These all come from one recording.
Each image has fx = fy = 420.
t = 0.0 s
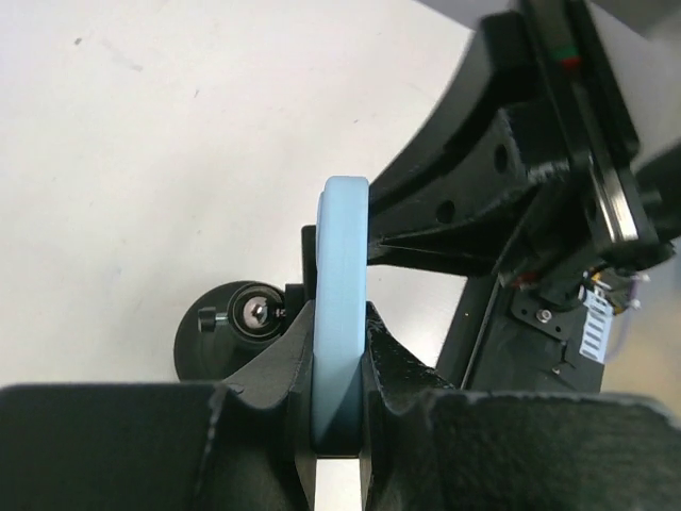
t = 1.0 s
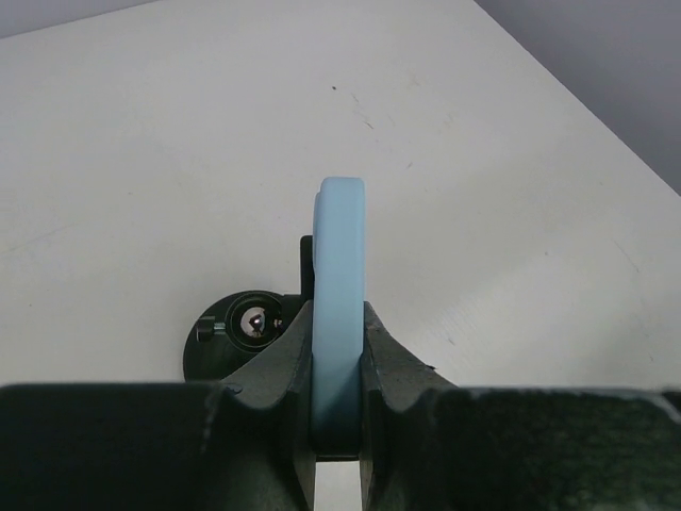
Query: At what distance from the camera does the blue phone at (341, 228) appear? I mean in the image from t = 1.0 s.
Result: 110 millimetres.
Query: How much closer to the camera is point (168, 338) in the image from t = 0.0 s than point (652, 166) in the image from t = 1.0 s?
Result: 203 millimetres.
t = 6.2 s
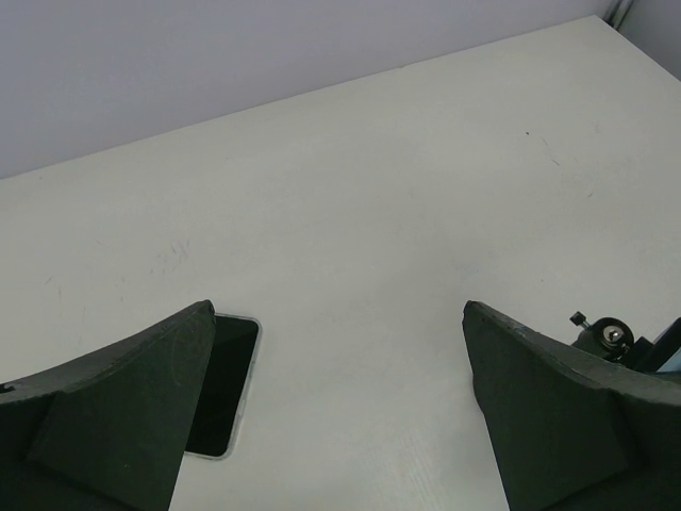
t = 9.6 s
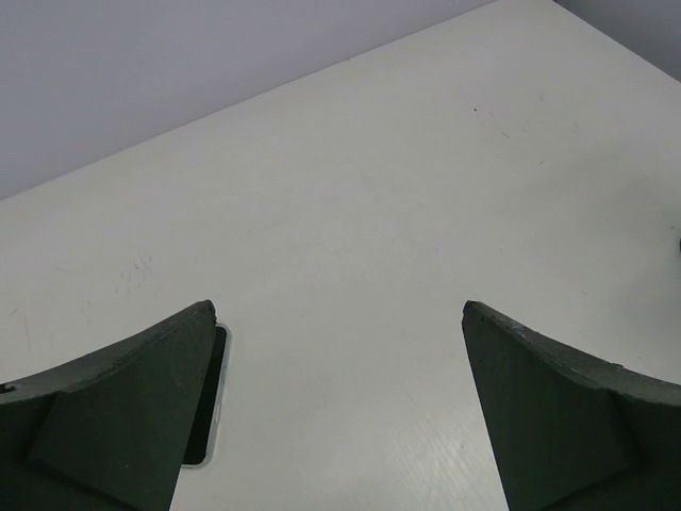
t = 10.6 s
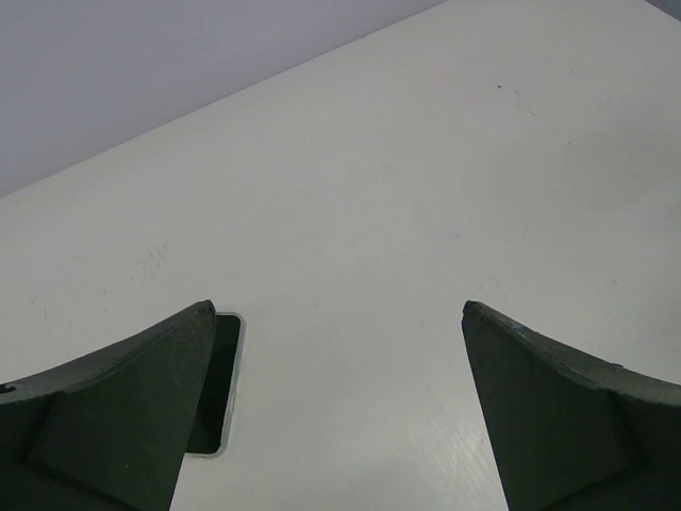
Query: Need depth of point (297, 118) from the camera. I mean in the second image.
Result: 452 millimetres.
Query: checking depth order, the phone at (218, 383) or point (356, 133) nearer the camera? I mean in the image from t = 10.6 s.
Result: The phone at (218, 383).
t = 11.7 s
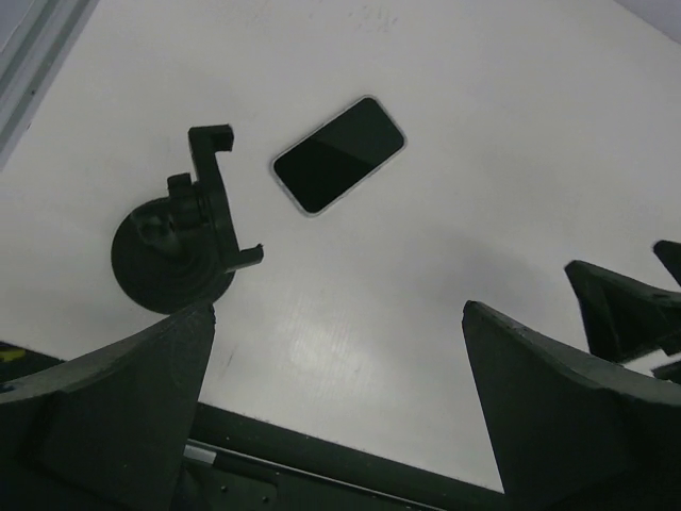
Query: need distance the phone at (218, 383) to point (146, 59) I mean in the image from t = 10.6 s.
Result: 446 millimetres.
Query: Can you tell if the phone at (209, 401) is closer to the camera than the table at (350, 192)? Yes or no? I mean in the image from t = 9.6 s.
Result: Yes.
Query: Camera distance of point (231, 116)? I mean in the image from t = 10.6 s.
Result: 640 millimetres.
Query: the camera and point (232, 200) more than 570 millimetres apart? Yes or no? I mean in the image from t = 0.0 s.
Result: No.
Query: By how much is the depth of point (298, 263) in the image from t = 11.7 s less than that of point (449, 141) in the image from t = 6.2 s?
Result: 196 millimetres.
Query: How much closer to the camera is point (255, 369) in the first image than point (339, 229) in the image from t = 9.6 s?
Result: 458 millimetres.
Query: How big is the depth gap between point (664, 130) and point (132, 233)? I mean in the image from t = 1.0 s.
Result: 163 millimetres.
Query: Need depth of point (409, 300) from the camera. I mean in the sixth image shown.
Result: 455 millimetres.
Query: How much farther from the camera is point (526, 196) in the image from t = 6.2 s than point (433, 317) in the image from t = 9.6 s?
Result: 92 millimetres.
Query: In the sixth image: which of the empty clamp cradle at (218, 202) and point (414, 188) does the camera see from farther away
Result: Point (414, 188).
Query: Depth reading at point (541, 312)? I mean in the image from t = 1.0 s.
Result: 402 millimetres.
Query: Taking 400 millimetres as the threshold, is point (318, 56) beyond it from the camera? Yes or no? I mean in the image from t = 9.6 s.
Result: Yes.
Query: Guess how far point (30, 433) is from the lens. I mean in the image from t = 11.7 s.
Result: 63 millimetres.
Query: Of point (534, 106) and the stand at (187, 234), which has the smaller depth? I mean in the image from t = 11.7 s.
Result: The stand at (187, 234).
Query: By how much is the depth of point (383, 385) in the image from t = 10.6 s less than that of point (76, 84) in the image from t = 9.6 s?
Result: 123 millimetres.
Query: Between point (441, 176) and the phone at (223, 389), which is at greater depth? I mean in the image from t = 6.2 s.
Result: Point (441, 176).
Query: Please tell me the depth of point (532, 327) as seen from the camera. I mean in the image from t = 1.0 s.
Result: 394 millimetres.
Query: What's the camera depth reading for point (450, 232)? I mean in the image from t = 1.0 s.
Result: 423 millimetres.
